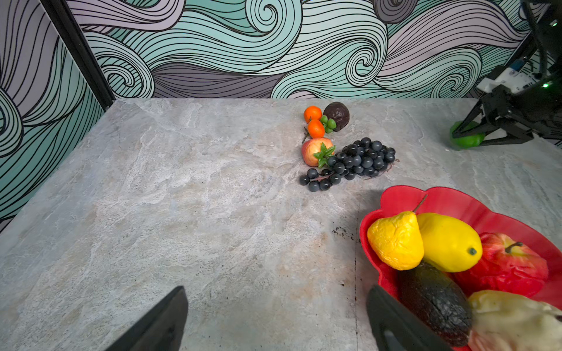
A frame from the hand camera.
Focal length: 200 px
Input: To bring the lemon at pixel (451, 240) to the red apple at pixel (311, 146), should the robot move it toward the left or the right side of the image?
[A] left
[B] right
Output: A
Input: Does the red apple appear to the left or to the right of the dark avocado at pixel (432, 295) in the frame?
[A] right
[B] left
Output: B
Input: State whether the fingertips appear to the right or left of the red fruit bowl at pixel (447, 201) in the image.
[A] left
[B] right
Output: A
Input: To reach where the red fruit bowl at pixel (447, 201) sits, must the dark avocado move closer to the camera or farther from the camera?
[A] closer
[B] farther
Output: B
